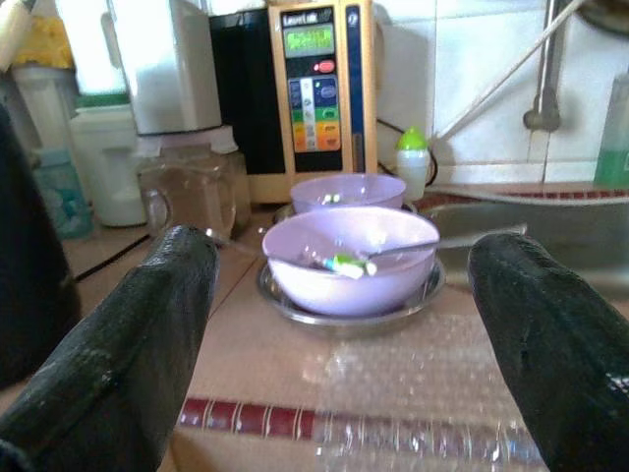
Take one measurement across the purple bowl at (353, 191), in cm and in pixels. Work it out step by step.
Physical size ≈ 14.3 cm
Opposite edges: (291, 194), (404, 189)
Apparent size = √((404 − 291)² + (194 − 189)²) = 113 px
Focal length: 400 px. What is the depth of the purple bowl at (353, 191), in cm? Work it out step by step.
Depth = focal length × physical size ÷ apparent size = 400 × 14.3 ÷ 113 = 50.6 cm
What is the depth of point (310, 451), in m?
0.246
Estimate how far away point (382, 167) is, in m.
0.726
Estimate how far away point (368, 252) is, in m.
0.385
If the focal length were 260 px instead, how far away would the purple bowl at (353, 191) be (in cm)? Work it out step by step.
Depth = focal length × physical size ÷ apparent size = 260 × 14.3 ÷ 113 = 32.9 cm
